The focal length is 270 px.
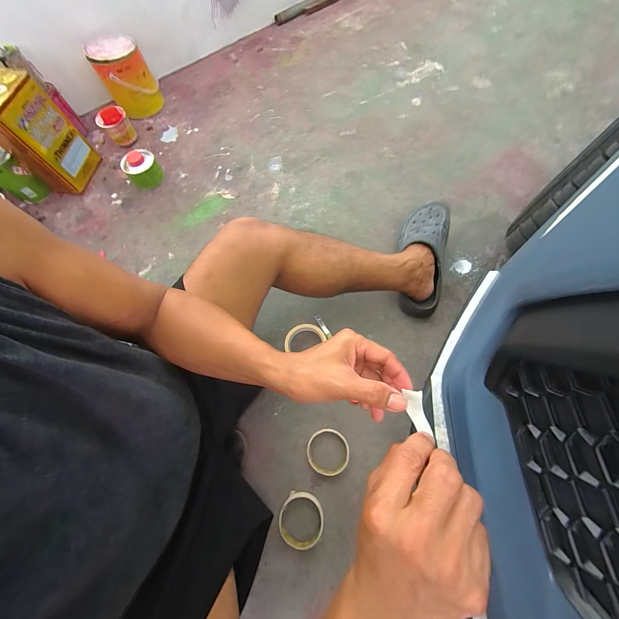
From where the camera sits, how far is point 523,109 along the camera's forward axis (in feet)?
2.919

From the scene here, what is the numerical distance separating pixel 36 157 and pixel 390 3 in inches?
56.78

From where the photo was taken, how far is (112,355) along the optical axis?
25.5 cm

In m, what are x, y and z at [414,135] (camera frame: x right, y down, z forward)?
(0.335, -0.555, 0.850)

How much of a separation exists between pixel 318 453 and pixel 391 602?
376mm

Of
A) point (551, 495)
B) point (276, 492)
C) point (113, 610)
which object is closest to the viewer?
point (113, 610)

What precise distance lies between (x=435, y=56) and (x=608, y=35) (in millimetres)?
703

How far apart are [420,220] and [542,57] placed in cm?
103.4

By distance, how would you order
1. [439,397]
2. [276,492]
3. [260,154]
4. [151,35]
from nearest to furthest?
[439,397] → [276,492] → [260,154] → [151,35]

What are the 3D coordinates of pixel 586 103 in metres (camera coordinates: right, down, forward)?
(0.956, -0.712, 0.917)

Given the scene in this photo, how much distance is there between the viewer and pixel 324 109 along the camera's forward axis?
908 millimetres

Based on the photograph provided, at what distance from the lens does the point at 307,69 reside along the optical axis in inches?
39.10

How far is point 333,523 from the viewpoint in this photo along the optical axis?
510 mm

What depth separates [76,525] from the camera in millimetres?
207

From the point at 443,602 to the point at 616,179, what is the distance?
1.263 ft

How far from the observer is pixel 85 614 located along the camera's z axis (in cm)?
21.0

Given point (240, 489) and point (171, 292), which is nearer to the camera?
point (171, 292)

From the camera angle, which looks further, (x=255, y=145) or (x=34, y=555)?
(x=255, y=145)

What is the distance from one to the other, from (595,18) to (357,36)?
93.3 cm

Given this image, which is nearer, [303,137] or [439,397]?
[439,397]

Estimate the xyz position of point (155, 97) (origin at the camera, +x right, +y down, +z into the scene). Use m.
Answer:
(-0.524, -0.722, 0.904)

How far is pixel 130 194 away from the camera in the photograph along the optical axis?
83.6 centimetres

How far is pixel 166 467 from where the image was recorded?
32.1cm
